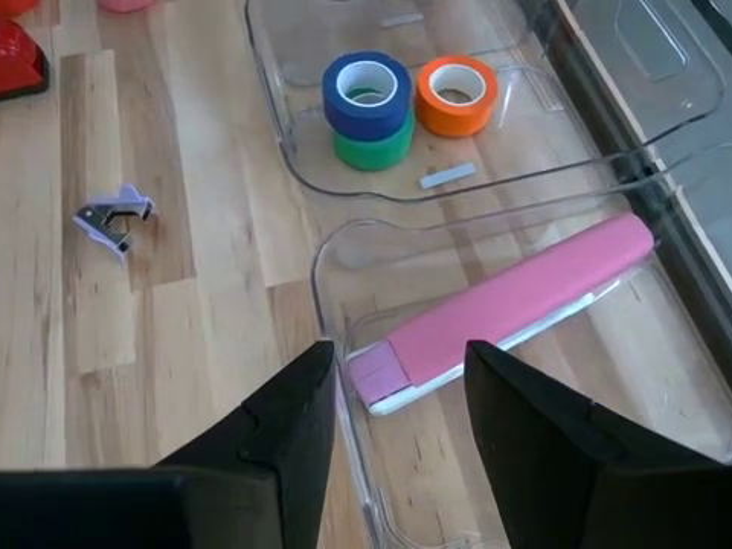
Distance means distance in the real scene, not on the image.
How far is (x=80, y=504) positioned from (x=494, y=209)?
1.164 feet

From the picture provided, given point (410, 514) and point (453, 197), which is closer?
point (410, 514)

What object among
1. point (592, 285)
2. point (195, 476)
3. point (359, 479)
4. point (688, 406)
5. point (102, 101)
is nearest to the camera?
point (195, 476)

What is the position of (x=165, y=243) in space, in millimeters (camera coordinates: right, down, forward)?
(-140, -22, 344)

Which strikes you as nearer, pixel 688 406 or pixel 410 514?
pixel 410 514

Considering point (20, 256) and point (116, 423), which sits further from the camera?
point (20, 256)

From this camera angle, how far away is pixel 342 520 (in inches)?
10.84

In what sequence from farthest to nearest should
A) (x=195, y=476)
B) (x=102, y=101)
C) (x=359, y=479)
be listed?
(x=102, y=101) → (x=359, y=479) → (x=195, y=476)

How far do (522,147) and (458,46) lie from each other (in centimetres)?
11.6

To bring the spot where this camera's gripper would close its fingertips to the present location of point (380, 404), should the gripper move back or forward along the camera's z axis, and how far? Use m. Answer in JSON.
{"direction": "forward", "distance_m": 0.157}

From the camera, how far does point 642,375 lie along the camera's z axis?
1.034 feet

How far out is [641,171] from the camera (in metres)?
0.36

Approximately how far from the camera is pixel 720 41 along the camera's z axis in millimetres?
1619

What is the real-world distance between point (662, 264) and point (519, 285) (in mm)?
158

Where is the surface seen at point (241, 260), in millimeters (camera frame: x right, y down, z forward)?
(-86, -10, 342)

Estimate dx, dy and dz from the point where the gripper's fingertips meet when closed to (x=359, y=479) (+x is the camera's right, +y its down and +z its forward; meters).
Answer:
(-0.013, 0.100, 0.176)

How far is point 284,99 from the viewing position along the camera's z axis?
40.2 centimetres

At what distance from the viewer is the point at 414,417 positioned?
11.81 inches

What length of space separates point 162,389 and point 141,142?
194mm

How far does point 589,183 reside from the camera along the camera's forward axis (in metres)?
0.38

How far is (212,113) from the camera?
0.39 m

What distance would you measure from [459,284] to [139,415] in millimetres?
220

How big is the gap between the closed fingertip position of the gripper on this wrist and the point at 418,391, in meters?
0.18

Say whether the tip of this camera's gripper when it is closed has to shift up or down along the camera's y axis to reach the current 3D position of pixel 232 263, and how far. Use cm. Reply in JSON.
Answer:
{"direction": "up", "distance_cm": 2.7}

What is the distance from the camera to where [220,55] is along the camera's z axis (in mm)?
419

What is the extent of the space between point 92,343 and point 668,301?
1.255 ft

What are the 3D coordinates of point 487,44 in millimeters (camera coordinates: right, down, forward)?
(106, -201, 434)
